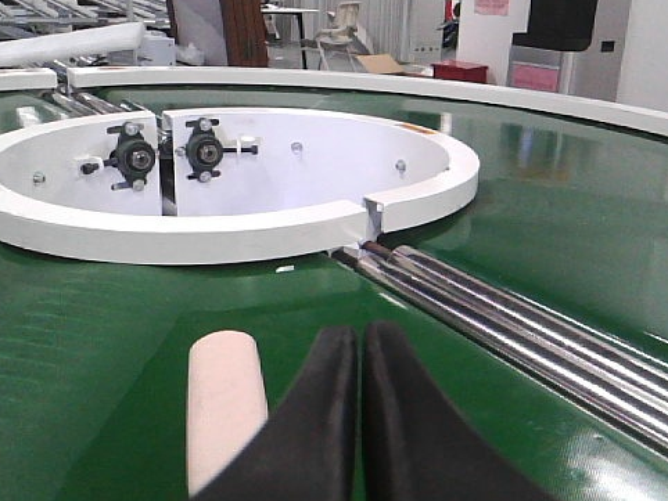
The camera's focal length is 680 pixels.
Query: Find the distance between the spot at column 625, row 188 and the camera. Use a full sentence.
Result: Along the camera's viewing axis, the spot at column 625, row 188 is 93.8 cm out.
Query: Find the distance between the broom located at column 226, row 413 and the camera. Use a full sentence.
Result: Along the camera's viewing axis, the broom located at column 226, row 413 is 33.7 cm out.
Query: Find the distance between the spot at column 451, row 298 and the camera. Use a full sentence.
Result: Along the camera's viewing axis, the spot at column 451, row 298 is 59.2 cm out.
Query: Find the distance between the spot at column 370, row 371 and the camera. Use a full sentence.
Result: Along the camera's viewing axis, the spot at column 370, row 371 is 10.3 cm out.
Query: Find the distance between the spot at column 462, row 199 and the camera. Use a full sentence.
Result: Along the camera's viewing axis, the spot at column 462, row 199 is 79.2 cm out.
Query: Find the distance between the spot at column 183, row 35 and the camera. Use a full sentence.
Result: Along the camera's viewing axis, the spot at column 183, row 35 is 236.1 cm out.
